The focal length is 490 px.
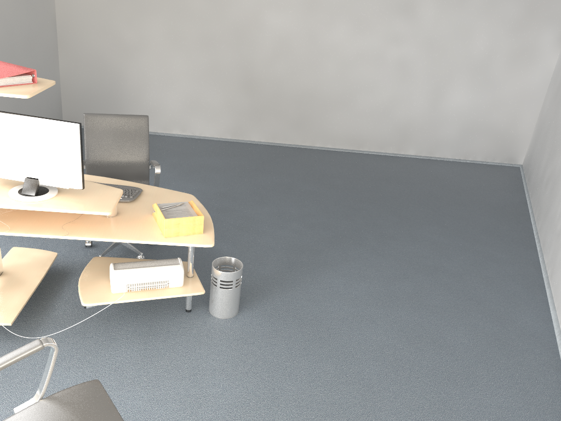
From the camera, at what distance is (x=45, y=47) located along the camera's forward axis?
6021 millimetres

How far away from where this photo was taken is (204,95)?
687cm

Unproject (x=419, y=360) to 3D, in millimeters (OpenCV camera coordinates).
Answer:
(901, 972, 3151)

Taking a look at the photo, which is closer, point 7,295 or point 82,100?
point 7,295

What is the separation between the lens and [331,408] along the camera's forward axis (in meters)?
2.69

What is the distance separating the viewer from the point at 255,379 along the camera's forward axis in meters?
2.82

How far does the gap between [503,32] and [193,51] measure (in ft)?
14.3

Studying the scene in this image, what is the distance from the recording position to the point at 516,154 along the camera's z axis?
7658mm

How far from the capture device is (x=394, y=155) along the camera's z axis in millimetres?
7458

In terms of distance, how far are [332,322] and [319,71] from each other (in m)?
4.42

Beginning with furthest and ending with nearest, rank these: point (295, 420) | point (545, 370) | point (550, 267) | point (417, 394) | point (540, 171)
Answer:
point (540, 171)
point (550, 267)
point (545, 370)
point (417, 394)
point (295, 420)

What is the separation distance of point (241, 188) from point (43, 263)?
250 cm

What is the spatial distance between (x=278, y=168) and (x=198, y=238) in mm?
3634

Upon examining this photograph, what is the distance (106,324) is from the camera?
3.11 meters

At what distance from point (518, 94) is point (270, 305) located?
18.9ft

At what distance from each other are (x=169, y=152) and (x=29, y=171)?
12.4ft

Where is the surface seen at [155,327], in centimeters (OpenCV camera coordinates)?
(-81, 76, 314)

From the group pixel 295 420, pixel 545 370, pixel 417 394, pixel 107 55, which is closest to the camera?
pixel 295 420

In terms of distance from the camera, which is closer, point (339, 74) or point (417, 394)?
point (417, 394)

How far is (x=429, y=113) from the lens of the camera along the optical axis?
23.8 ft

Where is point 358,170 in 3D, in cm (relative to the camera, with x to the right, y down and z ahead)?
(105, -54, 659)

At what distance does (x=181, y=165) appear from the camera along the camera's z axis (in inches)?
235

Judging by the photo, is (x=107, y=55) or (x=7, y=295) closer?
(x=7, y=295)
